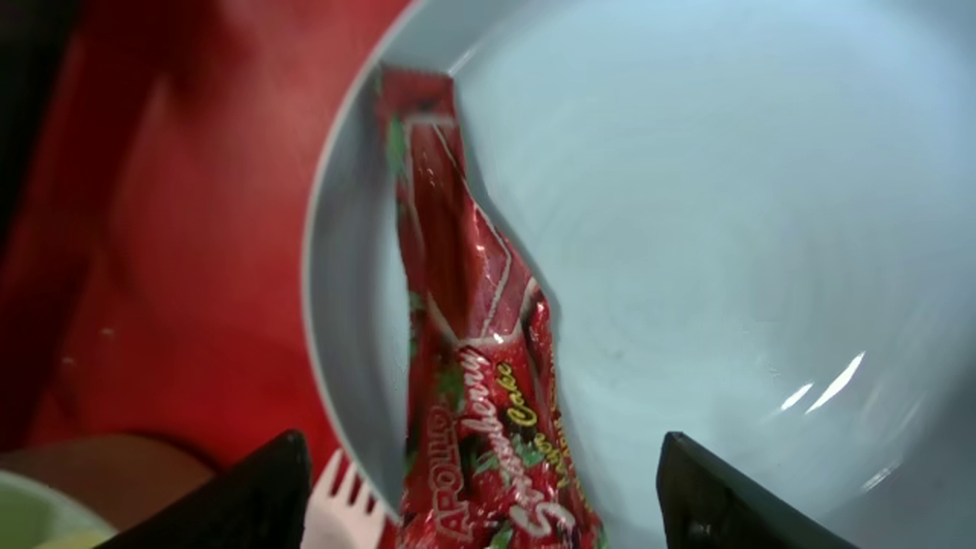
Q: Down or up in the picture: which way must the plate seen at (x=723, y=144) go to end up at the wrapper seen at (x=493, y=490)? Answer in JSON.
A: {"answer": "down"}
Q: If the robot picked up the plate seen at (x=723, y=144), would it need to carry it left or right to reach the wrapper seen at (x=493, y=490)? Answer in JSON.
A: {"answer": "left"}
